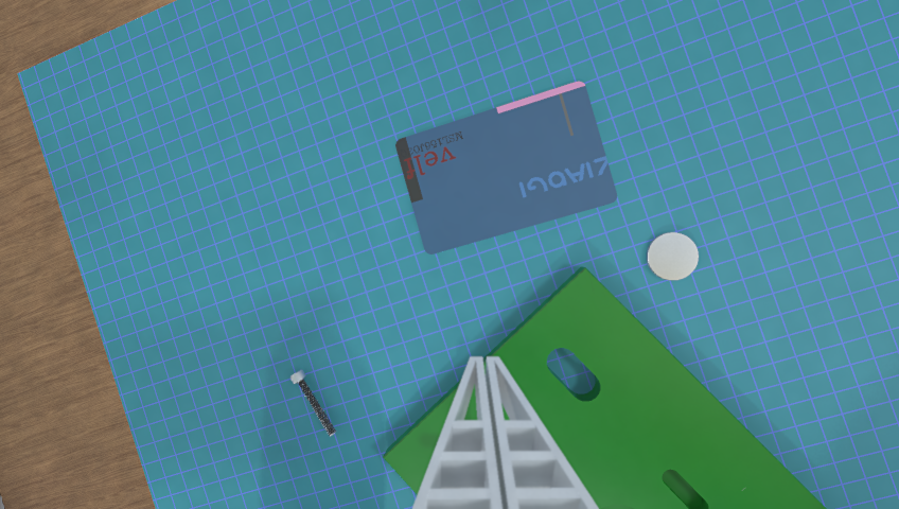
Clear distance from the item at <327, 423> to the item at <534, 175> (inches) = 3
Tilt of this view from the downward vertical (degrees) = 6
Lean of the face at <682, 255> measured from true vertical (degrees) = 90
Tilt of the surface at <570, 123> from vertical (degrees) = 90
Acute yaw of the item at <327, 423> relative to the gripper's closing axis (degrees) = 57
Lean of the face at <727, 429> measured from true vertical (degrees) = 90
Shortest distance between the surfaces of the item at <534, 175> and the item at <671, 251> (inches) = 1
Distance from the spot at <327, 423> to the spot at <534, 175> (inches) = 6
